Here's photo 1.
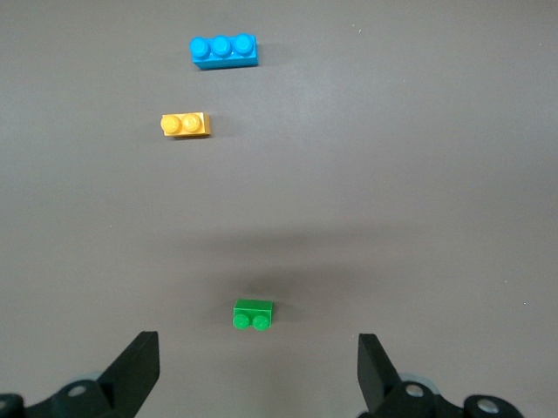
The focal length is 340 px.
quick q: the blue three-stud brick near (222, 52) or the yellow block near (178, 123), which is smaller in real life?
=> The yellow block
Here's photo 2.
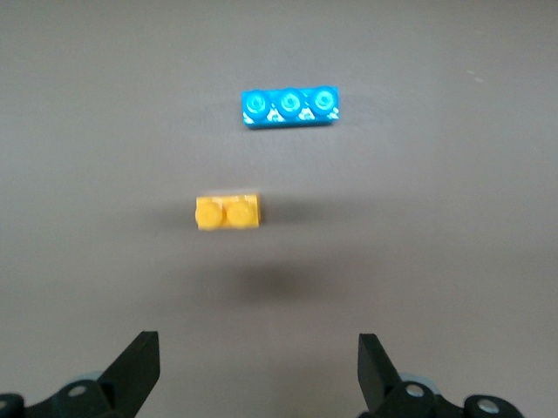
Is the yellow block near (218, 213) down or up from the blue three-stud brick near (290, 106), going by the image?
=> Down
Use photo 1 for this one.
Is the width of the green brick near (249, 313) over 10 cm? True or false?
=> False
